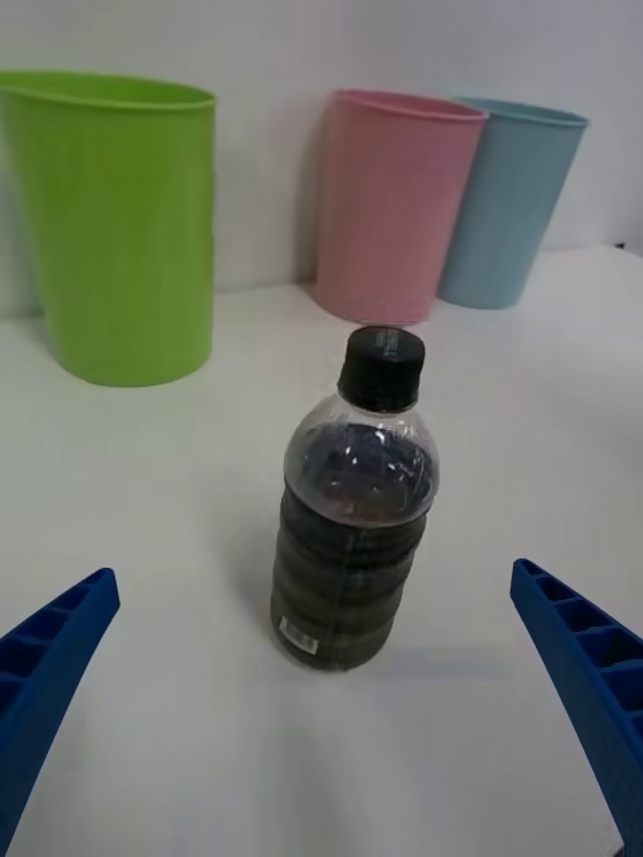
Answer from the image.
[request] which way does the bottle need to move to get to the light blue bin at pixel <519, 170>? left or right?
[reply] right
[request] Horizontal position check: is the lime green bin at pixel <117, 206> right or left of the pink bin at pixel <391, 192> in the image?
[reply] left
[request] From where the camera sits, is the bottle farther or closer than the lime green bin at pixel <117, 206>?
[reply] closer
[request] For moving the bottle to the pink bin at pixel <391, 192>, state the direction in the image: up or down.
[reply] up
